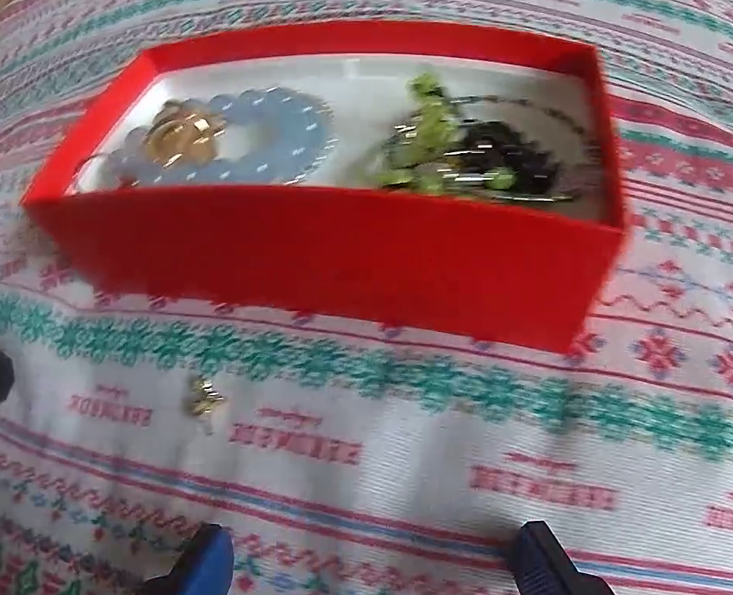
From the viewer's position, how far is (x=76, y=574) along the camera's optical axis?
0.370 feet

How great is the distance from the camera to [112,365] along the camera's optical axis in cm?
15.5

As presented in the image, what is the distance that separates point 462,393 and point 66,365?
0.145 m

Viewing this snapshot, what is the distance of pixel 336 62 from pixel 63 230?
0.114 metres

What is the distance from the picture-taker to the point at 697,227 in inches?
6.23

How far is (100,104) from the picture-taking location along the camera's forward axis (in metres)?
0.161

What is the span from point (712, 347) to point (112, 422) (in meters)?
0.203

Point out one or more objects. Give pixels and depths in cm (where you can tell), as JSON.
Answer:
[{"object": "red jewelry box", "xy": [340, 258], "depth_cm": 12.8}, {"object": "blue bead bracelet", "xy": [293, 121]}]

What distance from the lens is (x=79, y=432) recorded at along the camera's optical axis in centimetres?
14.2

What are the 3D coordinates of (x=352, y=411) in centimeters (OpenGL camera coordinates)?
(-0.4, -3.2, -13.4)

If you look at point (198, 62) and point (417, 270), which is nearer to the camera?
point (417, 270)

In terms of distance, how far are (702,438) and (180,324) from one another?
0.571 feet

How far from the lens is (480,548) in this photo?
109 mm

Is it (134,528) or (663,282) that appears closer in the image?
(134,528)

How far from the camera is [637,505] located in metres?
0.107

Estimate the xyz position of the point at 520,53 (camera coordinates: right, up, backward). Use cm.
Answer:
(5.3, 9.0, -15.1)

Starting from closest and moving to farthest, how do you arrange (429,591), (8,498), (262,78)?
(429,591), (8,498), (262,78)

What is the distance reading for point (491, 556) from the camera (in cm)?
10.7
